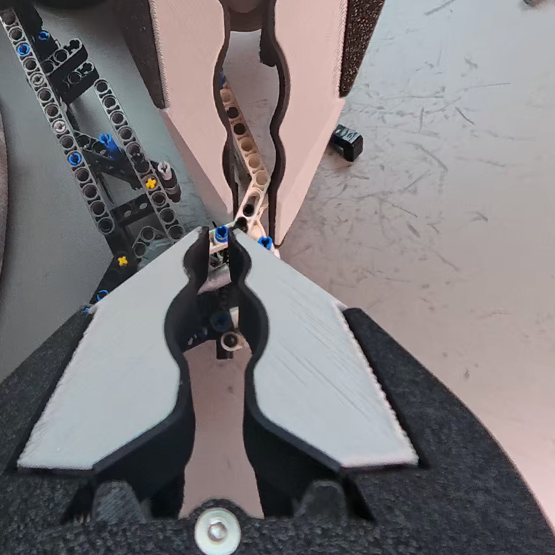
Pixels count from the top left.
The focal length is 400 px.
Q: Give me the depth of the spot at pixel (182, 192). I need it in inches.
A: 8.8 inches.
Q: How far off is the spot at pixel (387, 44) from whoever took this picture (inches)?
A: 10.1 inches.
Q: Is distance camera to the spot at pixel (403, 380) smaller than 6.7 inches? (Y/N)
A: Y.
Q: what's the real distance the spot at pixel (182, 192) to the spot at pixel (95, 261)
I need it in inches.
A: 2.5 inches.
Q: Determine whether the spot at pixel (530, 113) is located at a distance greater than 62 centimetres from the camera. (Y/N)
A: N.
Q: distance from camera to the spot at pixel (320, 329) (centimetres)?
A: 9.2 centimetres.
